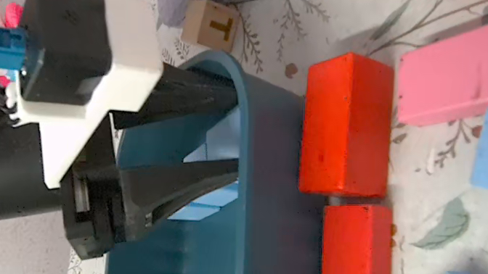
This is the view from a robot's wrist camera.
### Is the red-orange block near 346,127 narrow enough to go between the gripper's fingers at their full opening of 9 cm?
yes

### Which horizontal direction should the red-orange block near 346,127 be moved so that it is in the centre of the image, not off to one side?
left

